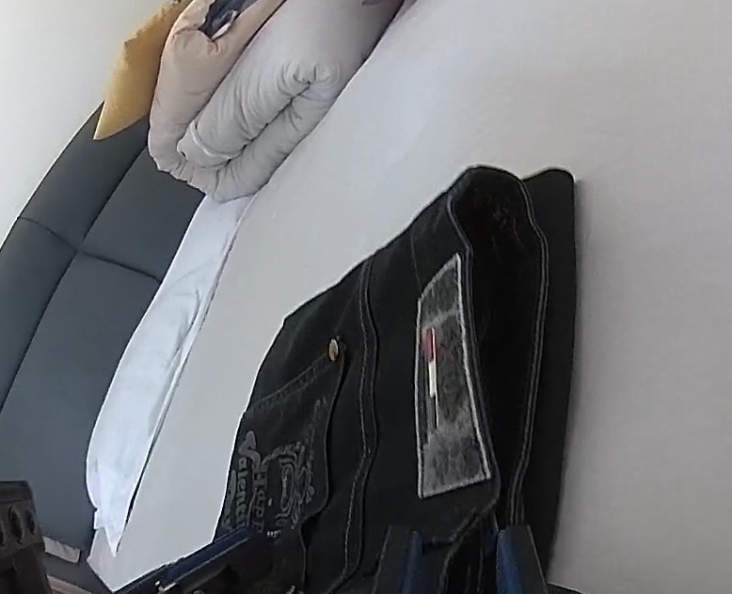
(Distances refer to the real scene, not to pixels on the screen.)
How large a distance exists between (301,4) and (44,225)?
3.969 ft

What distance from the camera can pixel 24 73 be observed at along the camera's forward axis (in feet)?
6.888

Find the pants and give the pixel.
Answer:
(377, 372)

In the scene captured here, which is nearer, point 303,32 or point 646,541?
point 646,541

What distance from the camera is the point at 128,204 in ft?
6.315

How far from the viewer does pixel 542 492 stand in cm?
15.0

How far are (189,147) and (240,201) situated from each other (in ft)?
0.758

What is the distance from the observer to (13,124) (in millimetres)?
2013

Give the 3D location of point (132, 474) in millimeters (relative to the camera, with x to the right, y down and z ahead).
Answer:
(-520, 361, 1161)

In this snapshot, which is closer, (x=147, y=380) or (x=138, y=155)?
(x=147, y=380)

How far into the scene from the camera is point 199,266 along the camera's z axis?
1491 millimetres

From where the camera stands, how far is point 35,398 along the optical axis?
1609 mm

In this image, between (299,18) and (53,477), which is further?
(53,477)

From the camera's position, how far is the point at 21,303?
66.36 inches

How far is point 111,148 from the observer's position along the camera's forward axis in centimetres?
196.4

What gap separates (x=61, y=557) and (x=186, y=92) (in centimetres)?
134.1

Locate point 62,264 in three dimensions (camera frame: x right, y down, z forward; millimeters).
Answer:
(-1019, -144, 1776)

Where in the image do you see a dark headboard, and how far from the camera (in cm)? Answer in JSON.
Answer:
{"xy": [49, 314], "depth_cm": 170.8}

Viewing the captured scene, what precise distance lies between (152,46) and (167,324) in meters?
0.684
